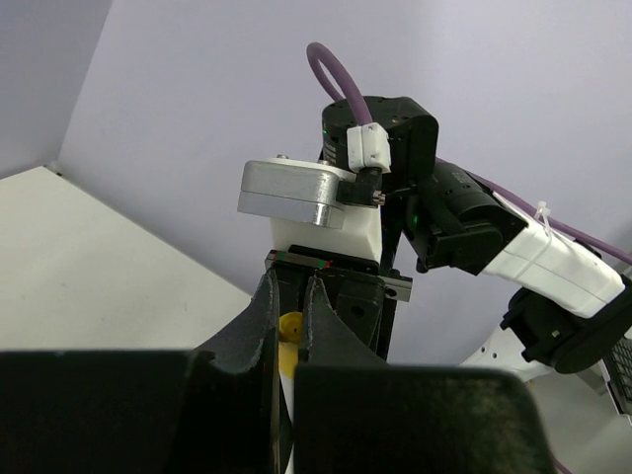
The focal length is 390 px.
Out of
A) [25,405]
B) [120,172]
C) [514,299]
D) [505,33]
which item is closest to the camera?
[25,405]

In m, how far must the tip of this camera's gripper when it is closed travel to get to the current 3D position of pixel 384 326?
0.094

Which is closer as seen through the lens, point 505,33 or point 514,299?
point 514,299

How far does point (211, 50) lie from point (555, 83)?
0.562 meters

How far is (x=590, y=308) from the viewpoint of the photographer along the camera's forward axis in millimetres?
384

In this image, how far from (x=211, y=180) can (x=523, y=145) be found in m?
0.564

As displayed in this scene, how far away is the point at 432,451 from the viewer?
3.0cm

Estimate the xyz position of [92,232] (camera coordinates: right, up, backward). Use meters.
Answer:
(-0.385, 0.012, -0.664)

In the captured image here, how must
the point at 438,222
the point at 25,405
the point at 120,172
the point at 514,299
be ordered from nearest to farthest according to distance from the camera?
the point at 25,405 < the point at 438,222 < the point at 514,299 < the point at 120,172

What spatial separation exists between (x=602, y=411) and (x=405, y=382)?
1.206 meters

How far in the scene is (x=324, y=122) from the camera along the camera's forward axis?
9.18 inches

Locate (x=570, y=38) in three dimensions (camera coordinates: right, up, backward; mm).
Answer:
(387, 305, -578)

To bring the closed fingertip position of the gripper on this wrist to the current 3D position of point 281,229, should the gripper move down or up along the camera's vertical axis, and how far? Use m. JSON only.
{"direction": "up", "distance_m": 0.023}

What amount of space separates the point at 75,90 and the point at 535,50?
0.775 m

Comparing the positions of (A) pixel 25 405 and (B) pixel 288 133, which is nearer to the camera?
(A) pixel 25 405

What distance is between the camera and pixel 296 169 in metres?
0.162

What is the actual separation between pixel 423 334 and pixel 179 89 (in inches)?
27.23

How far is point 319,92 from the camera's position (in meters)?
0.657

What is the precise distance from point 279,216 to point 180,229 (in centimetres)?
68.5

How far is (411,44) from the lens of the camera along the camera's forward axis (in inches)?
23.95

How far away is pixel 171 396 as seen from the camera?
0.033 m

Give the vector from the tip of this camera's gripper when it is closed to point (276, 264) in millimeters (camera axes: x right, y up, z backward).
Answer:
(-15, 4, -58)

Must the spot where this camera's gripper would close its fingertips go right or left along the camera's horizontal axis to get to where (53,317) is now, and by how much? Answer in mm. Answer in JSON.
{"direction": "left", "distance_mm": 341}

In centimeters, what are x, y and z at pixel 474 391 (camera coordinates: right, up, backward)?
(1.4, -1.3, -3.3)

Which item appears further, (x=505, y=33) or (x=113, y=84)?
(x=113, y=84)

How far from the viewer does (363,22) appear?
1.980 feet

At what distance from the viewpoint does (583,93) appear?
60.7cm
